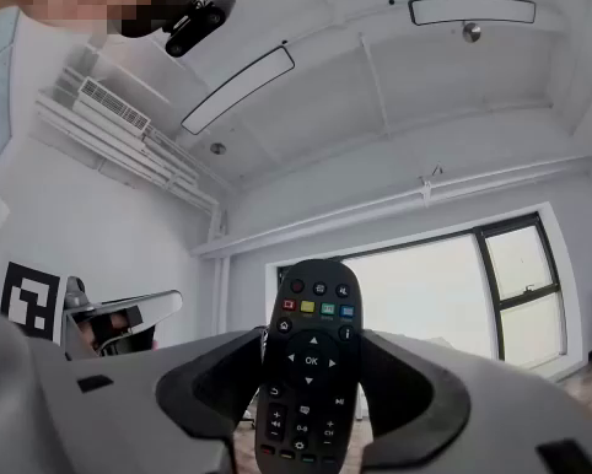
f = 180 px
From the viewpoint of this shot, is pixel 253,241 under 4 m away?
yes
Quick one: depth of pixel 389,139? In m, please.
about 1.97 m
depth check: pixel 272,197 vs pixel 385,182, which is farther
pixel 272,197
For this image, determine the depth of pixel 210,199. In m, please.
about 2.63 m
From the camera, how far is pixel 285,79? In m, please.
about 1.62 m
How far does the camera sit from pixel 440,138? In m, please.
about 1.62 m
